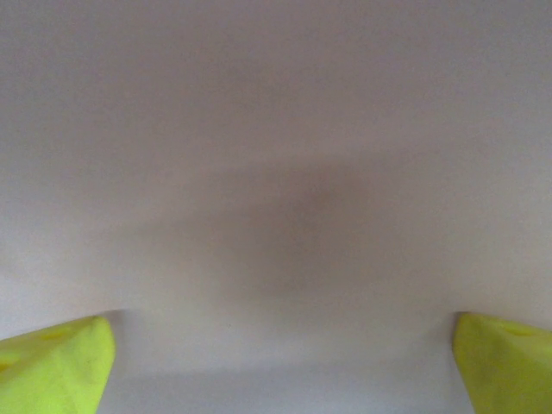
What's the range from the camera to the spot at pixel 527,84? Answer in mm. Answer in JSON. Answer: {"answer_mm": 72}
Find the distance between the spot at pixel 254,131 and the camera. Answer in mm. Answer in JSON. Answer: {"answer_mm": 79}
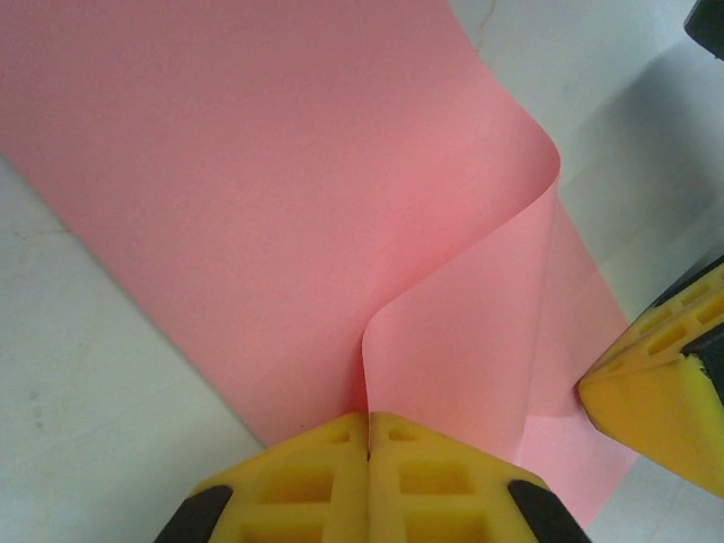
What's the range from the camera to the spot at pixel 74,489? Answer in mm. Answer in JSON. Answer: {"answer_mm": 82}
Find the distance between the spot at pixel 232,136 and the camera. Answer in mm. Answer in JSON. Answer: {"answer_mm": 91}
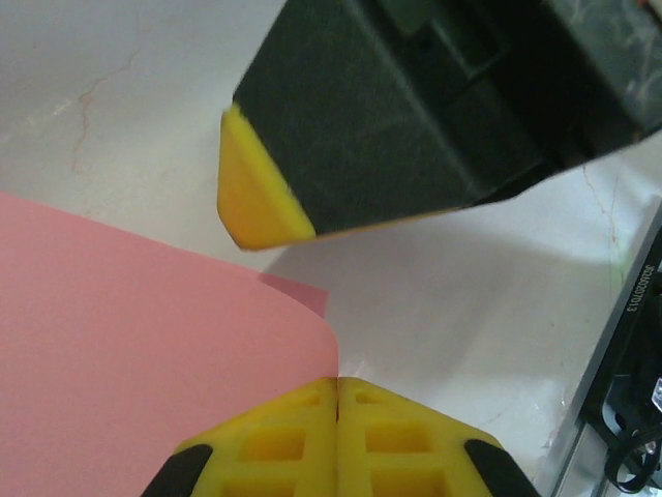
What's the range from the camera to the spot at pixel 438,182? Answer in mm. Answer in JSON. Answer: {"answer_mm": 78}
Find the distance between the spot at pixel 424,134 and the camera. Answer in mm. Answer in JSON. Answer: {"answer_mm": 78}
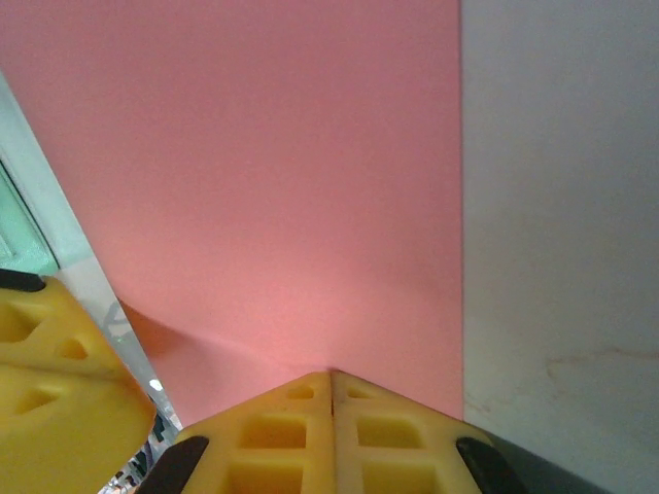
What's the range from the camera to the spot at pixel 402,280? Answer in mm. Answer in JSON. Answer: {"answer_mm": 64}
Find the distance between the spot at pixel 205,64 and the camera. Answer in mm. Answer in JSON. Answer: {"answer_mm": 70}
